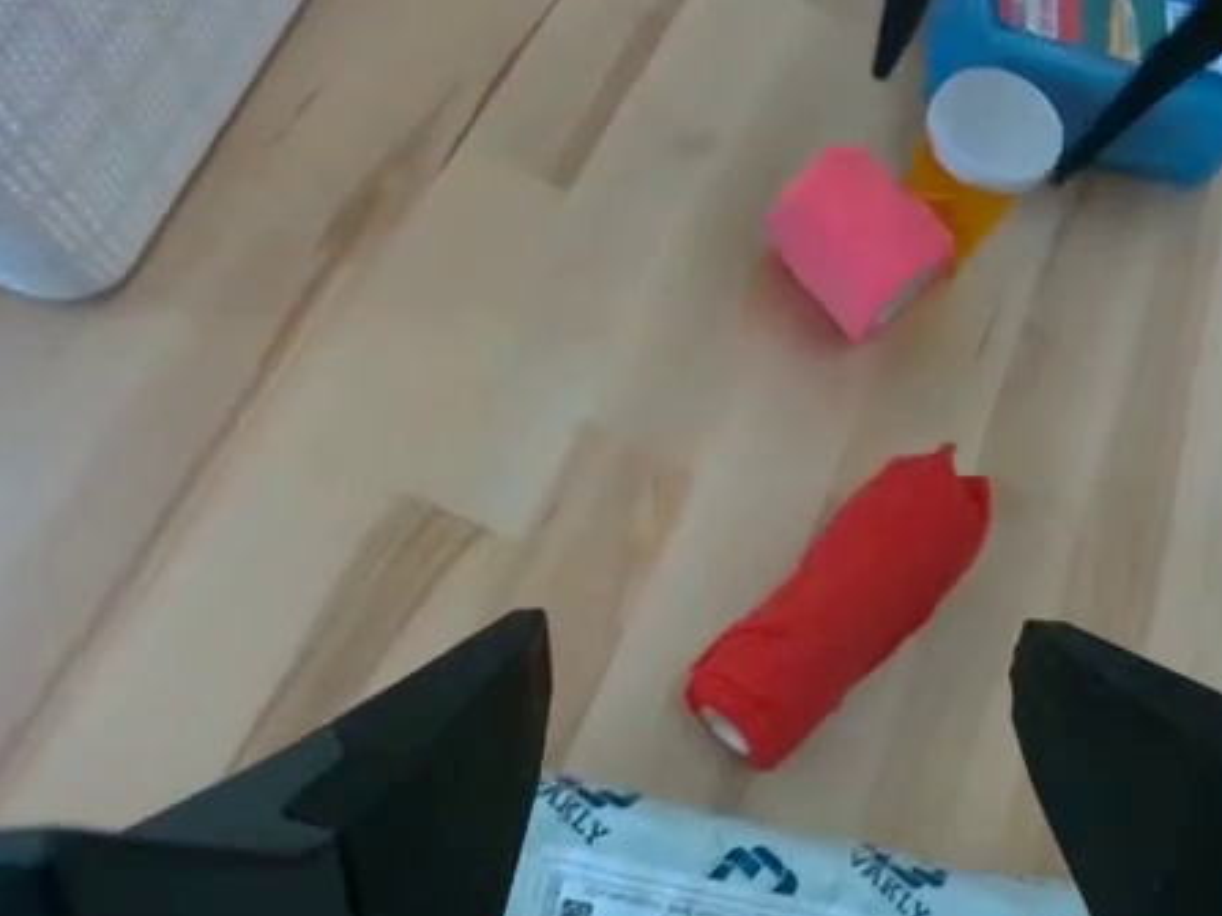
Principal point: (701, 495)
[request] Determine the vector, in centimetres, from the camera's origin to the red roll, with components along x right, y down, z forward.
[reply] [2.6, 5.5, 28.7]
